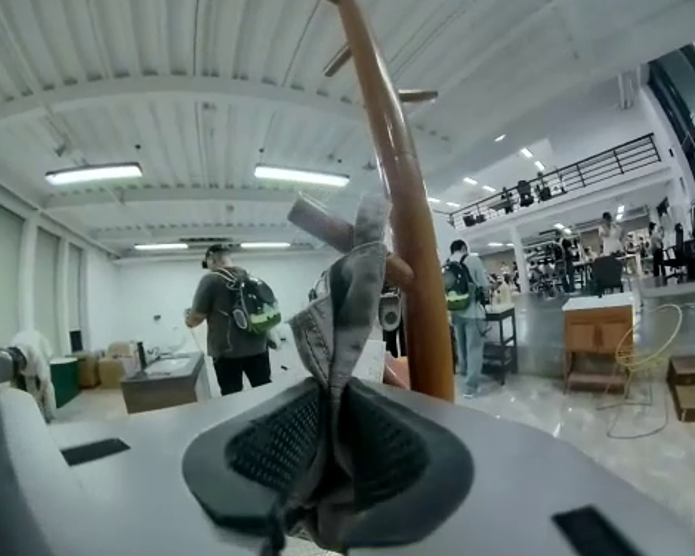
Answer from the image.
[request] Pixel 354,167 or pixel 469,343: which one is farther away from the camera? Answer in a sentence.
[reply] Of pixel 354,167 and pixel 469,343, the more distant from the viewpoint is pixel 354,167.
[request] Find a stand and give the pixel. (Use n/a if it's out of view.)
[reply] 394,169
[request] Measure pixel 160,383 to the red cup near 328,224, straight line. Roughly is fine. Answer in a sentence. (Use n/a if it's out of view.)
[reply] n/a
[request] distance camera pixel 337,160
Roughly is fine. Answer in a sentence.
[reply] The camera's distance to pixel 337,160 comes out to 2.9 m.
